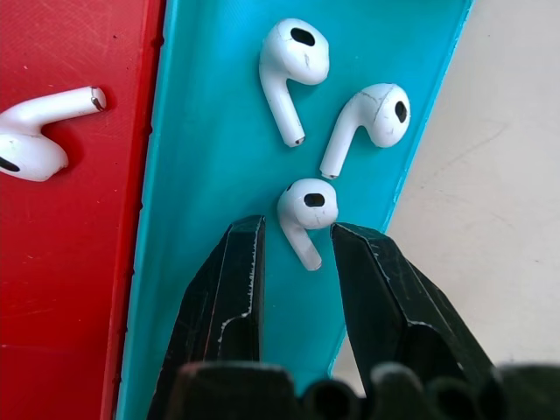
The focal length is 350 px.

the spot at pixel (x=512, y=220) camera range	13 cm
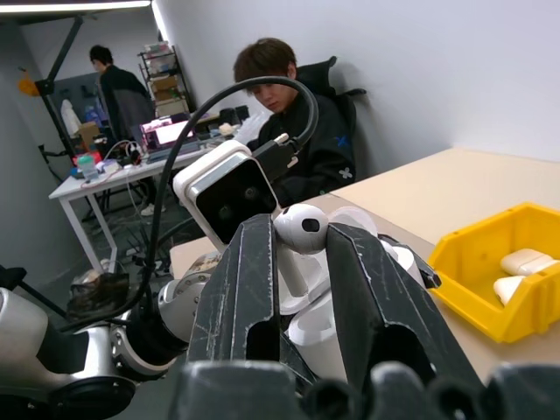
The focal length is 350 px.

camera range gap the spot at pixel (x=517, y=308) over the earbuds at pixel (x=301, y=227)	22 cm
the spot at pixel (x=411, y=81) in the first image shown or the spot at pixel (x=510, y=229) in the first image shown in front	the spot at pixel (x=411, y=81) in the first image shown
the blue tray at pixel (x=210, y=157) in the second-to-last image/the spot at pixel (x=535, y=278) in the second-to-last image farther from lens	the spot at pixel (x=535, y=278) in the second-to-last image
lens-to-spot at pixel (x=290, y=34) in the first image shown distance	8 cm
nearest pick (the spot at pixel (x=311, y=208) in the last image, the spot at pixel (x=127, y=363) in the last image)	the spot at pixel (x=311, y=208) in the last image
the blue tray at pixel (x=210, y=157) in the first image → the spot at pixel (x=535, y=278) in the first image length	14 cm
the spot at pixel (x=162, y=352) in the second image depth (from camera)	29 cm
